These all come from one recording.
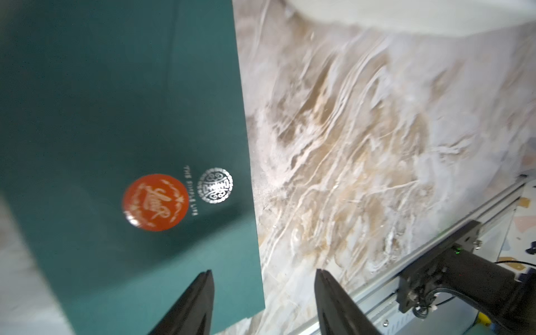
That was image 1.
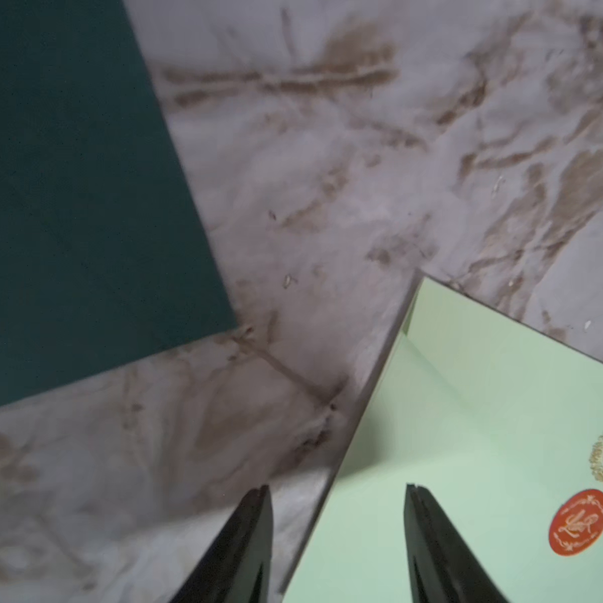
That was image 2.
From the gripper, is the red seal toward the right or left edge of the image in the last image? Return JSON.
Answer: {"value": "right"}
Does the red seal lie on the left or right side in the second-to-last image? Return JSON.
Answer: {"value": "left"}
